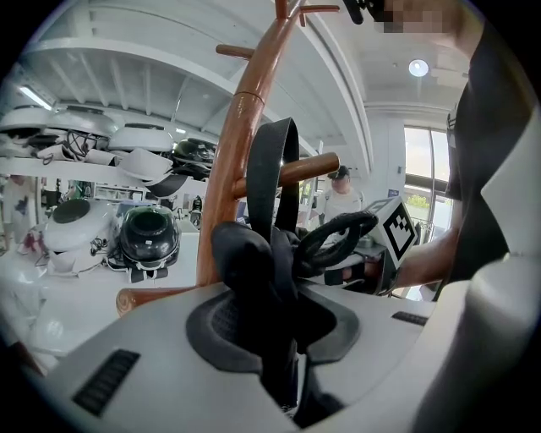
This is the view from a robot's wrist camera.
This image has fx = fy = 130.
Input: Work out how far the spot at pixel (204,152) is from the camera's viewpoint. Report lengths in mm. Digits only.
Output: 491
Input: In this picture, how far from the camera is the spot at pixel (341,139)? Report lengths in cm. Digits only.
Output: 211.2
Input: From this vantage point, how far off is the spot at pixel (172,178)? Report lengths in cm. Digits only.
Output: 32.9
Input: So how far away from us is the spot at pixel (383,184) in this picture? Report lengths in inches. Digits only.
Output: 117.1
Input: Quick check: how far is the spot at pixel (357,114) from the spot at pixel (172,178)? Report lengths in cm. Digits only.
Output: 239.6
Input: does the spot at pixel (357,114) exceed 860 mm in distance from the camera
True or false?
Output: True.
